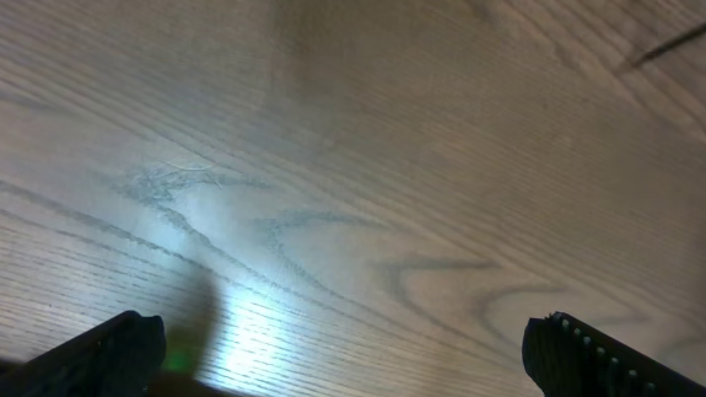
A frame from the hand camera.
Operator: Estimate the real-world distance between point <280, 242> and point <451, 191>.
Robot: 6 inches
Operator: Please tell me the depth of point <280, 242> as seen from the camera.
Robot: 13 inches
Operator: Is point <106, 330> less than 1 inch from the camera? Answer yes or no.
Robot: no
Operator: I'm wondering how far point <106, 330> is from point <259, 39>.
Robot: 10 inches
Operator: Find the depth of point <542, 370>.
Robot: 4 inches
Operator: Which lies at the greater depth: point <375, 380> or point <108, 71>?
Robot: point <375, 380>
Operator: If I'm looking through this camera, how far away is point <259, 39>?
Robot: 11 inches
